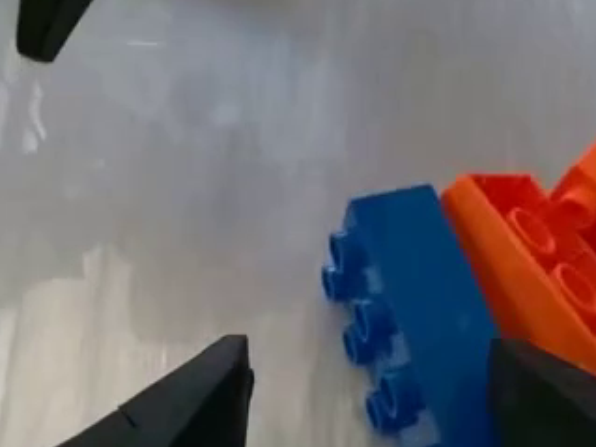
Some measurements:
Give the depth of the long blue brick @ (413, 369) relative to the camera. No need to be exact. About 11 cm.
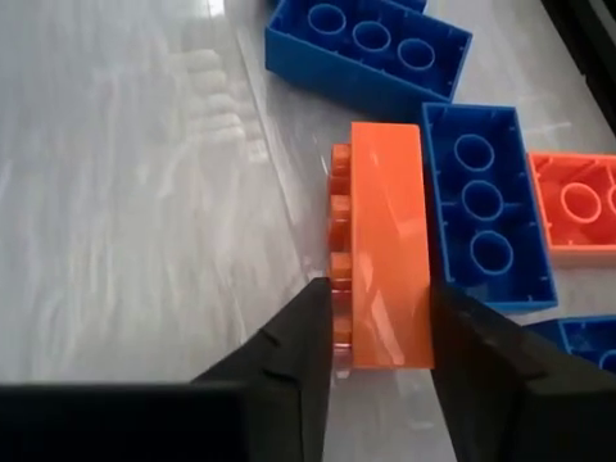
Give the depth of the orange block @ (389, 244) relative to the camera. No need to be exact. About 10 cm.
